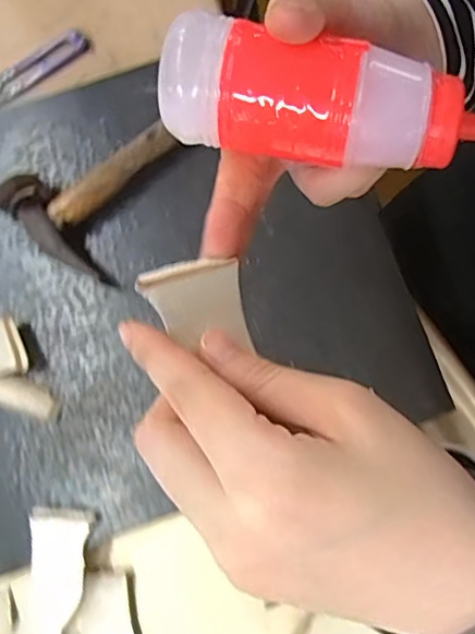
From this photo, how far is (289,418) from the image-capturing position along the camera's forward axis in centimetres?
20.1

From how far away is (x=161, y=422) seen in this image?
0.696ft

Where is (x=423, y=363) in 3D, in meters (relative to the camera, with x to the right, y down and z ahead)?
(0.119, 0.029, 0.381)

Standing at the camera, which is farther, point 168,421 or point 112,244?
point 112,244

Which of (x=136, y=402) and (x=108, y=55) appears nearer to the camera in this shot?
(x=136, y=402)

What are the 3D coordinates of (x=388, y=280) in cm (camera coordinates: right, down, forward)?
(10.0, -2.4, 38.9)

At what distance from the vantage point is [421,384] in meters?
0.38

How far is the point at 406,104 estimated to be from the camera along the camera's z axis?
20.5cm

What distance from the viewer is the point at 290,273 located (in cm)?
39.4

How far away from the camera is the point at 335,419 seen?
19.3cm

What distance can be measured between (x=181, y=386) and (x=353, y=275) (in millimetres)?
215

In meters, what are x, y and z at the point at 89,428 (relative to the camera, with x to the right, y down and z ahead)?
(-0.087, 0.066, 0.410)

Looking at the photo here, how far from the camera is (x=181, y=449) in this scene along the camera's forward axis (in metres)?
0.20

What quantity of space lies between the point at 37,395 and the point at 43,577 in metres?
0.11

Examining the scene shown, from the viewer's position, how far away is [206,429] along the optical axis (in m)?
0.19

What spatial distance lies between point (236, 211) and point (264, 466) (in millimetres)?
101

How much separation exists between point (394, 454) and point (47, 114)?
1.192 ft

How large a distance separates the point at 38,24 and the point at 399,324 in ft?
1.19

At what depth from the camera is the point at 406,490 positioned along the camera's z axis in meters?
0.18

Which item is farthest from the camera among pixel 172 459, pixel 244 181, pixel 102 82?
pixel 102 82

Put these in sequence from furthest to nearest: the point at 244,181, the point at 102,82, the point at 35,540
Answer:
1. the point at 102,82
2. the point at 35,540
3. the point at 244,181

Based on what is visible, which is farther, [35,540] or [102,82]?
[102,82]

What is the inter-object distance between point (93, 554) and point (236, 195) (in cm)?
27.3
